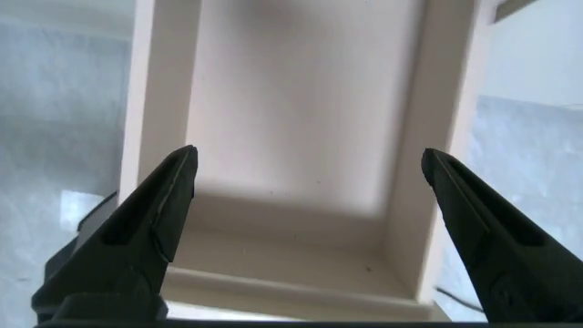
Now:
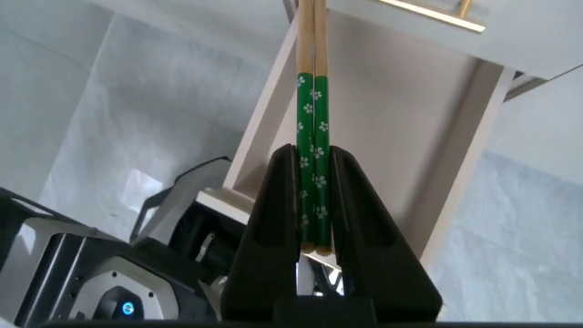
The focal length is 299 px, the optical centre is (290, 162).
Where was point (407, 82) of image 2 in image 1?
[345, 27]
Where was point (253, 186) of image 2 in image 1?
hidden
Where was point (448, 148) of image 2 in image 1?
[419, 107]
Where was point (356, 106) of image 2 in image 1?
[285, 76]
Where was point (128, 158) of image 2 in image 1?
[19, 204]
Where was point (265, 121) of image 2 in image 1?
[151, 140]
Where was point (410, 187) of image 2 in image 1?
[380, 167]
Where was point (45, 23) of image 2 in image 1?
out of view
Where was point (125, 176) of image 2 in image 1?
[23, 228]
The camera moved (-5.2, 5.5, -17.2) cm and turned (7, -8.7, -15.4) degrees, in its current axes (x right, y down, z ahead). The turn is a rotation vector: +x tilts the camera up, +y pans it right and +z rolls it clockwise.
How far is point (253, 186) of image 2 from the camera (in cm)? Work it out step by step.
Match in image 1: hidden, so can't triangulate
Depth by eye ≈ 62.5 cm
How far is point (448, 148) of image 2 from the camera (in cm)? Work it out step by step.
Match in image 1: (419, 107)
Lens distortion: small
Without the rotation = (419, 107) rotated by (-7, 8.7, 15.4) degrees = (481, 186)
Parallax in y = 186 - 148 = 38 px
Pixels from centre = 186 - 162 = 24 px
Depth = (focal length × move down - pixels from centre × move ahead) / parallax = (299 × 5.5 - 24 × (-17.2)) / 38 = (1644.5 - (-412.8)) / 38 = 2057.3 / 38 = 54.1 cm
